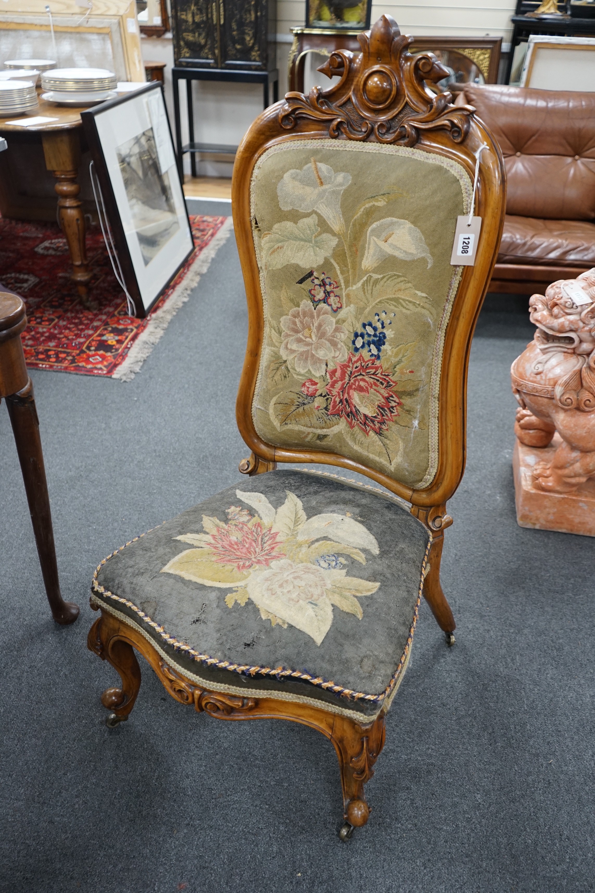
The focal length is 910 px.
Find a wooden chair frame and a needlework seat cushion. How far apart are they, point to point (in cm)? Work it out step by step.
Wooden chair frame: at (469, 297), depth ≈ 135.5 cm
Needlework seat cushion: at (279, 588), depth ≈ 134.3 cm
Offset across the image ≈ 51.5 cm
Depth offset = 135.5 − 134.3 = 1.2 cm
Straight-line distance = √(offset across the image² + depth offset²) = √(51.5² + 1.2²) = 51.5 cm
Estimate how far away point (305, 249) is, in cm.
143.7
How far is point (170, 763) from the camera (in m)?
1.57
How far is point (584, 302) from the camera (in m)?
1.91
